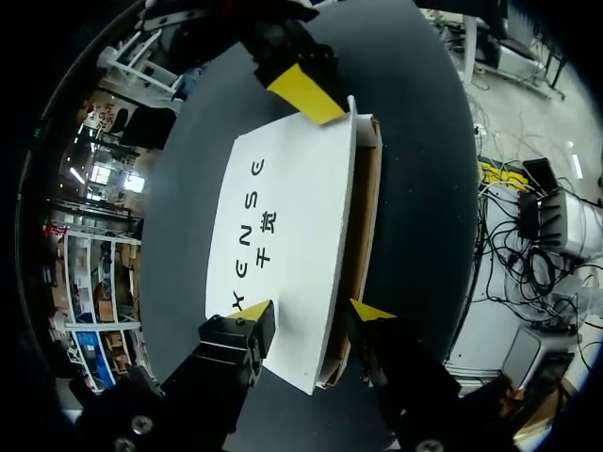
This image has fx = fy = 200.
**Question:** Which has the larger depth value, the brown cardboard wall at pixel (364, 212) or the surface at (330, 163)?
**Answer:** The brown cardboard wall at pixel (364, 212)

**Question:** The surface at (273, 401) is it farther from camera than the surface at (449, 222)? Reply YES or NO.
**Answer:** YES

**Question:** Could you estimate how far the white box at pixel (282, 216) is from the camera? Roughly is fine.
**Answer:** Roughly 13cm

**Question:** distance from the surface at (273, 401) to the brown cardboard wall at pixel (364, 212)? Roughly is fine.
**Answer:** Roughly 24cm

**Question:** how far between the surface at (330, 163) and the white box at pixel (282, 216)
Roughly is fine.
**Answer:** Roughly 5cm

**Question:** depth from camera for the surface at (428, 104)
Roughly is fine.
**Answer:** Roughly 14cm

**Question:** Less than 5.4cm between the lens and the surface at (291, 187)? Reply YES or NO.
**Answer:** NO

